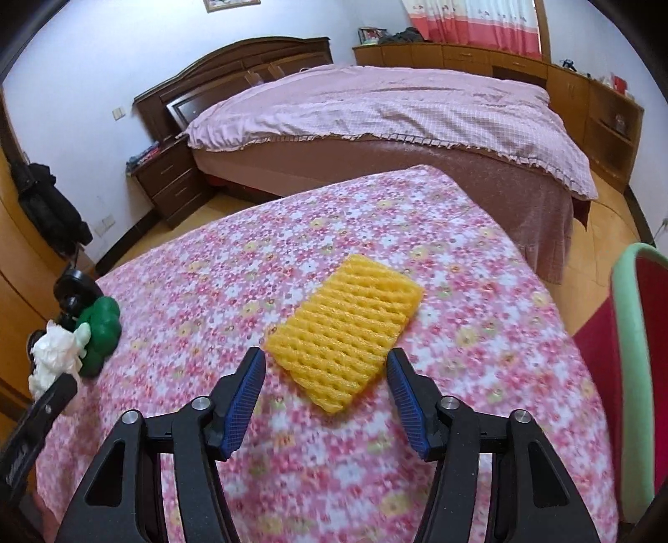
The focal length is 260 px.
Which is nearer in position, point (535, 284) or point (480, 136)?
point (535, 284)

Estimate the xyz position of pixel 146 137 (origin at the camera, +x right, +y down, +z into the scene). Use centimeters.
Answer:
(-131.9, -108.1, 129.5)

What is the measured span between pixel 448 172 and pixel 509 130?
0.202 m

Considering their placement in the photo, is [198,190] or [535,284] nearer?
[535,284]

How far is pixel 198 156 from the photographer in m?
1.320

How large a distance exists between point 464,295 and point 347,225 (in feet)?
0.356

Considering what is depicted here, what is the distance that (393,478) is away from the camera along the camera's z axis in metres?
0.090

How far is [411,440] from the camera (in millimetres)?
74

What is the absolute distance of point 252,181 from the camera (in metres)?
1.153

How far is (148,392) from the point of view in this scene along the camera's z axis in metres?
0.143

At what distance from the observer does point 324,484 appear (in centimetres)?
9.4

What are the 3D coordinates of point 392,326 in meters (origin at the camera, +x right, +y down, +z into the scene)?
(0.031, 0.020, 0.123)

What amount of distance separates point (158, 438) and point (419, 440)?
8.4cm

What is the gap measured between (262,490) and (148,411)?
101 millimetres

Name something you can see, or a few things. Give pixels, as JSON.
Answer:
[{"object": "yellow foam net", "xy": [347, 326]}]

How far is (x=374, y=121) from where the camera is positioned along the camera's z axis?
62.9 cm

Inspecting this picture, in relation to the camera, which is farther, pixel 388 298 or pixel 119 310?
pixel 119 310

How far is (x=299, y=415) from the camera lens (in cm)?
11.9
